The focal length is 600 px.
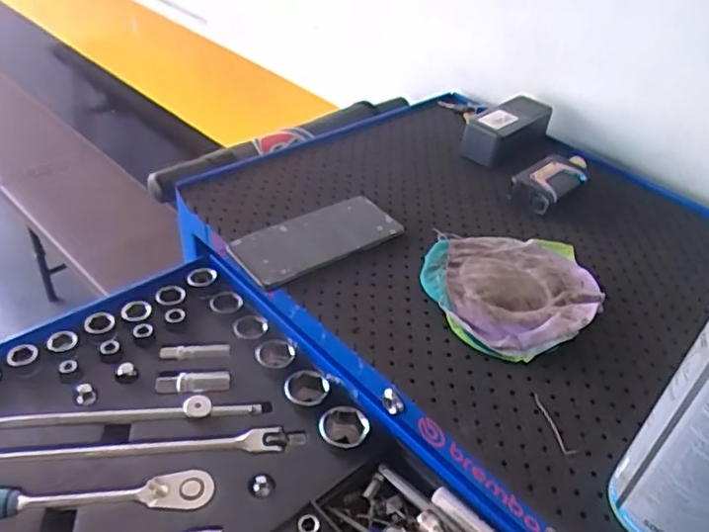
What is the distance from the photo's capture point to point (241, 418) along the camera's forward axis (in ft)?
1.723

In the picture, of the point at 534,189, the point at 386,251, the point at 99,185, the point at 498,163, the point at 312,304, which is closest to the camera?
the point at 312,304

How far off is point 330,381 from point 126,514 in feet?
0.639

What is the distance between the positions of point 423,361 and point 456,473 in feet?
0.284

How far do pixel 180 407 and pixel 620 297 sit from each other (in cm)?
41.2

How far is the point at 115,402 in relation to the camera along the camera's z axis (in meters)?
0.531

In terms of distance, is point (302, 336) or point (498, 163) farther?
point (498, 163)

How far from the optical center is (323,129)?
31.29 inches

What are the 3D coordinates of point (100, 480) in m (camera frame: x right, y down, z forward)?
(-0.199, 0.167, 0.472)

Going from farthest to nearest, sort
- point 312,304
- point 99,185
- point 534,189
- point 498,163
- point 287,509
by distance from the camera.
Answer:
point 99,185 → point 498,163 → point 534,189 → point 312,304 → point 287,509

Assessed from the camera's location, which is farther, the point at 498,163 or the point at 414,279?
the point at 498,163

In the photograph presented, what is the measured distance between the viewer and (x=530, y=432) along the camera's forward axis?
435 millimetres

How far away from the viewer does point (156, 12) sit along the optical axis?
1670 millimetres

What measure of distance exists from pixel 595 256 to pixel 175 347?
42.3cm

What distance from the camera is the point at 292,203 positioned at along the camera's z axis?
65.8 cm

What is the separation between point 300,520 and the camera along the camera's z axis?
1.474ft

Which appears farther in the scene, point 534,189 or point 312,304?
point 534,189

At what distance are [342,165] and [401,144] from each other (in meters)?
0.090

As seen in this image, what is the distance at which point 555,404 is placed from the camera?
0.457 metres

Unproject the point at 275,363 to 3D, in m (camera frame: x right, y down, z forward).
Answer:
(-0.075, 0.092, 0.567)

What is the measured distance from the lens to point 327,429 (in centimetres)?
52.6

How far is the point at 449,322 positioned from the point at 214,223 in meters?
0.258

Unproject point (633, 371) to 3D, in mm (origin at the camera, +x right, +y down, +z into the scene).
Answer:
(226, 85, 489)
